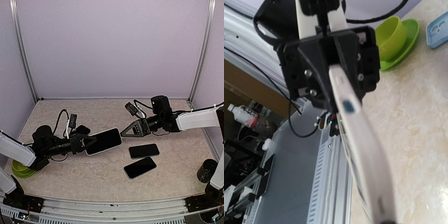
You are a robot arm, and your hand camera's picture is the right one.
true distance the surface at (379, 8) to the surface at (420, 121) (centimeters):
42.7
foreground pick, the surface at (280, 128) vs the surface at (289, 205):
surface at (289, 205)
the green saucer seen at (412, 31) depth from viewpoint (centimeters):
50.0
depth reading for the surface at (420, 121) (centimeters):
35.4
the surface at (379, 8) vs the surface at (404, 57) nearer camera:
surface at (404, 57)
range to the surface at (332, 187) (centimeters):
45.1
